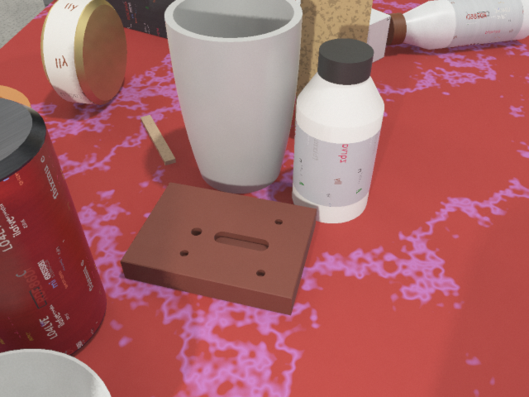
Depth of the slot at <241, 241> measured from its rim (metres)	0.005
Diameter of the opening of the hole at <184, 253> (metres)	0.005
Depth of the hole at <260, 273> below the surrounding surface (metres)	0.005
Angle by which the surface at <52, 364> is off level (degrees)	63
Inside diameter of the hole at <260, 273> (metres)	0.005
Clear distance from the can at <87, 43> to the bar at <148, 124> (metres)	0.036
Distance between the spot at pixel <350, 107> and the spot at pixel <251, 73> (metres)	0.058
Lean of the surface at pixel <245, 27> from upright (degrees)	1
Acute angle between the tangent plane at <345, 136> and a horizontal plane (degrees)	90
